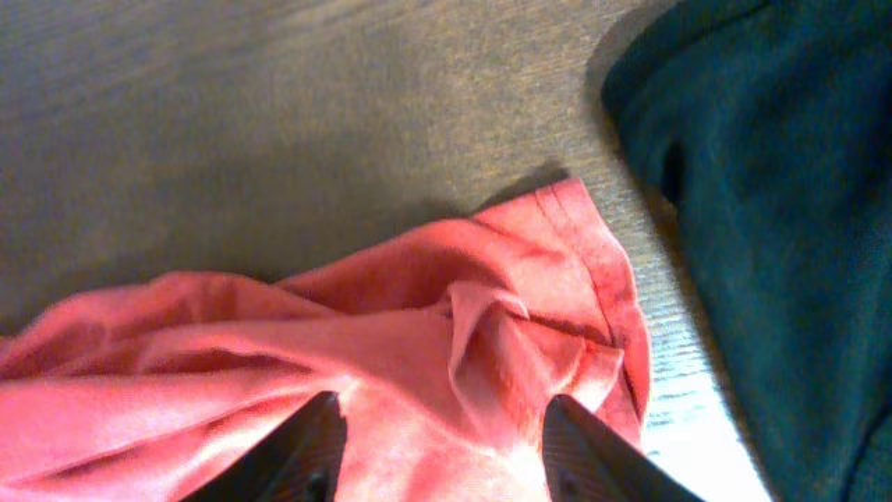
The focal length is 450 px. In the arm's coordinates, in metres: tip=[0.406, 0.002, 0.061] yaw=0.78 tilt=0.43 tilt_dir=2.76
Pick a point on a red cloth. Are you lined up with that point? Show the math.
Red cloth: pixel (471, 320)
Where the gripper would land: (465, 365)
Offset right in the image ≈ 0.001 m
Offset up in the image ≈ 0.013 m
Image right, in the arm's axes = (cos(yaw), sin(yaw)) = (cos(0.78), sin(0.78)) = (0.711, 0.703)
Image up, in the arm's axes = (-sin(yaw), cos(yaw)) = (-0.703, 0.711)
Move = offset right × image right + offset up × image up = 0.001 × (0.711, 0.703) + 0.013 × (-0.703, 0.711) = (-0.008, 0.010) m
New position = tip + move = (0.406, 0.002) + (-0.008, 0.010) = (0.398, 0.012) m
Length of the move = √((-0.008)² + 0.010²) = 0.013 m
Lined up (within 0.02 m)? 0.013 < 0.02, so yes
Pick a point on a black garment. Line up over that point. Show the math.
Black garment: pixel (747, 91)
Where the gripper would land: (465, 365)
Offset right in the image ≈ 0.082 m
Offset up in the image ≈ 0.081 m
Image right, in the arm's axes = (cos(yaw), sin(yaw)) = (cos(0.78), sin(0.78)) = (0.711, 0.703)
Image up, in the arm's axes = (-sin(yaw), cos(yaw)) = (-0.703, 0.711)
Move = offset right × image right + offset up × image up = 0.082 × (0.711, 0.703) + 0.081 × (-0.703, 0.711) = (0.001, 0.115) m
New position = tip + move = (0.406, 0.002) + (0.001, 0.115) = (0.407, 0.117) m
Length of the move = √(0.001² + 0.115²) = 0.115 m
Lined up before moving (within 0.02 m)? 0.115 ≥ 0.02, so no
